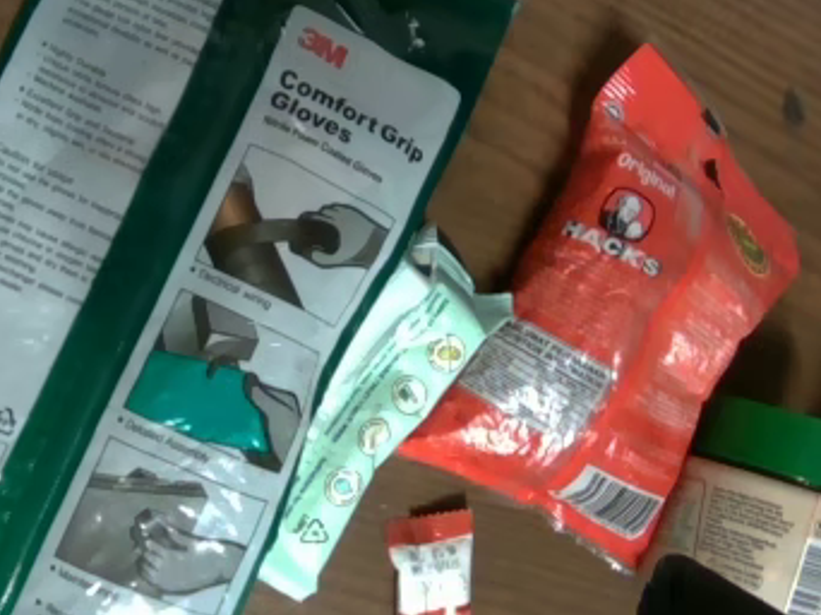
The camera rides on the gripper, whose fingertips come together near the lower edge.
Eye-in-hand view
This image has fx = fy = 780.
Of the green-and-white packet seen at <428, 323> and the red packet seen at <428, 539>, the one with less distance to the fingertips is the green-and-white packet.
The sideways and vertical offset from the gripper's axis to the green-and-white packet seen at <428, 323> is 4.0 cm to the right and 4.0 cm down.
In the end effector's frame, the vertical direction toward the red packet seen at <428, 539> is down.
